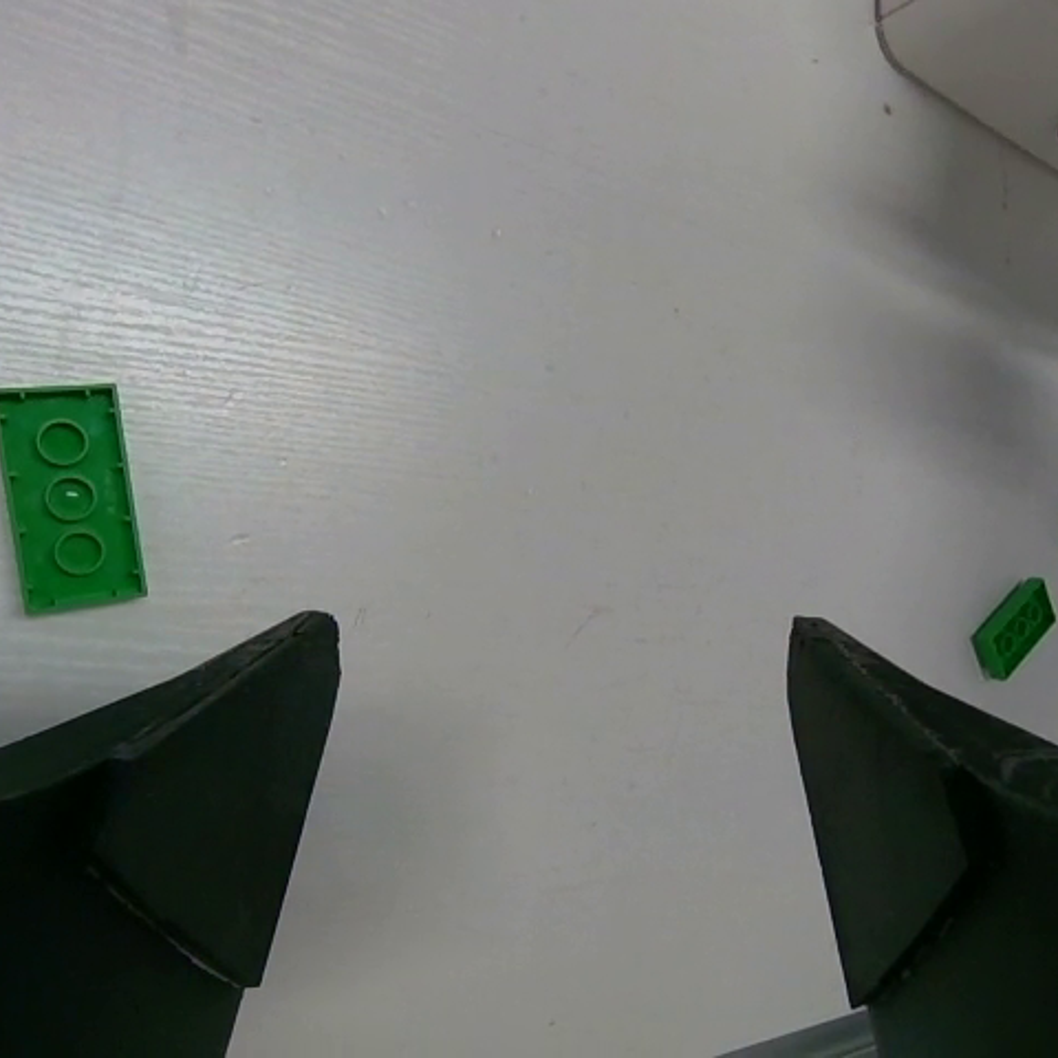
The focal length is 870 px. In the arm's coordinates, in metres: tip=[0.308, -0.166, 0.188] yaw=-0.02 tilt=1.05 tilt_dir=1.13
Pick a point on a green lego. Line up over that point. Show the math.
Green lego: at (60, 430)
Spot straight below the gripper: (277, 595)
Offset right in the picture ~ -0.064 m
Offset up in the picture ~ 0.050 m
Picture right, in the arm's axes = (cos(yaw), sin(yaw)) = (cos(-0.02), sin(-0.02)) = (1.000, -0.020)
Picture up, in the arm's axes = (-sin(yaw), cos(yaw)) = (0.020, 1.000)
Move = offset right * picture right + offset up * picture up = -0.064 * (1.000, -0.020) + 0.050 * (0.020, 1.000) = (-0.063, 0.051) m
Target = tip + move = (0.308, -0.166) + (-0.063, 0.051) = (0.245, -0.115) m
Length of the move = sqrt((-0.063)**2 + 0.051**2) = 0.081 m
Lined up to begin with (within 0.02 m)? 0.081 >= 0.02, so no
